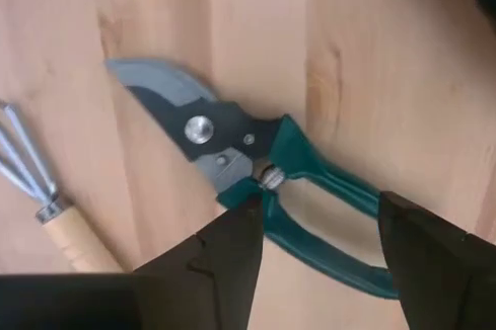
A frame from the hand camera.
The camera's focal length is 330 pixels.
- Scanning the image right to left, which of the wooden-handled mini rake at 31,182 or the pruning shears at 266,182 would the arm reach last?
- The wooden-handled mini rake
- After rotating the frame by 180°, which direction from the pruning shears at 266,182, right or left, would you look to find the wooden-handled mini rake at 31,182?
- Right
